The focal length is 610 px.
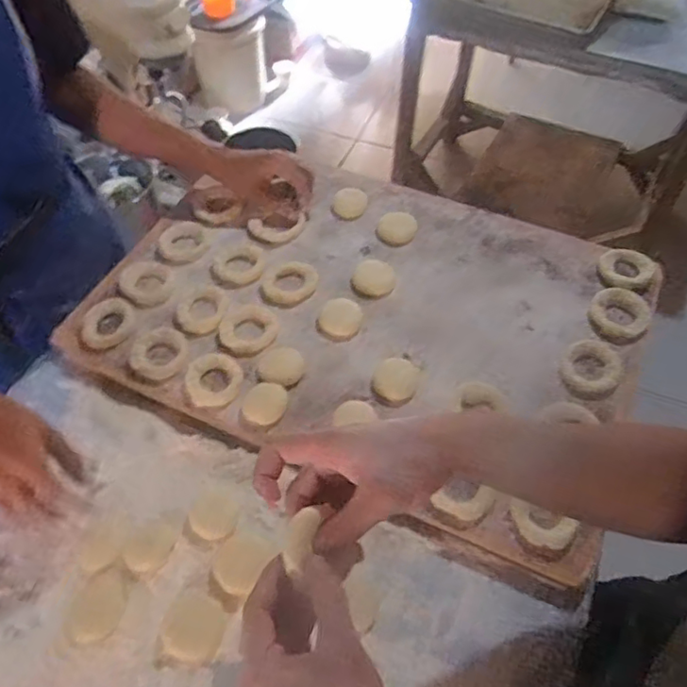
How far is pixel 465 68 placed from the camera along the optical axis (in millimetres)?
2202

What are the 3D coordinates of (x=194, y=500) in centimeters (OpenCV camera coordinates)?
(-14.6, 15.4, 59.5)

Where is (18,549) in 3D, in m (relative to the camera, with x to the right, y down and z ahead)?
(-0.310, 0.197, 0.578)

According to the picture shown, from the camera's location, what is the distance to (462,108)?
235.9cm

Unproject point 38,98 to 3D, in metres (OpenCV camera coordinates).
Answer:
(-0.349, -0.280, 0.693)

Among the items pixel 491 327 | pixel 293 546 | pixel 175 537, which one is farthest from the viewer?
pixel 491 327

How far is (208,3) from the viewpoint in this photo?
225.1 cm

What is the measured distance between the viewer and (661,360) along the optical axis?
82.63 inches

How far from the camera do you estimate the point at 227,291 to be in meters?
0.72

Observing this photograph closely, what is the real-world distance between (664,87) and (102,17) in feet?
4.89

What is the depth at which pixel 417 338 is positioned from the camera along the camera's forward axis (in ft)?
2.24

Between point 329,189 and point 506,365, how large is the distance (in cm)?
35.5

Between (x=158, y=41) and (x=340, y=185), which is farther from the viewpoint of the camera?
(x=158, y=41)

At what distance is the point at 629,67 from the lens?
147.3 cm

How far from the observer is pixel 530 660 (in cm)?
51.4

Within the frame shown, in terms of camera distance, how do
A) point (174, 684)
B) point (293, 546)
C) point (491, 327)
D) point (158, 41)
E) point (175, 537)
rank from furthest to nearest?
point (158, 41)
point (491, 327)
point (175, 537)
point (174, 684)
point (293, 546)

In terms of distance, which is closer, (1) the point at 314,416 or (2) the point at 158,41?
(1) the point at 314,416

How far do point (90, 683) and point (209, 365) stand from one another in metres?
0.31

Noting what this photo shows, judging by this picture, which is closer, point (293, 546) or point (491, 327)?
point (293, 546)

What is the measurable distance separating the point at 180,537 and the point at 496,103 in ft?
7.47

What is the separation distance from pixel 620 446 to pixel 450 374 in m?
0.24

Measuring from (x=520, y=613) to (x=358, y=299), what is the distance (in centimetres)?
36.9

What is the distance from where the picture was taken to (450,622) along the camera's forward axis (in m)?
0.54
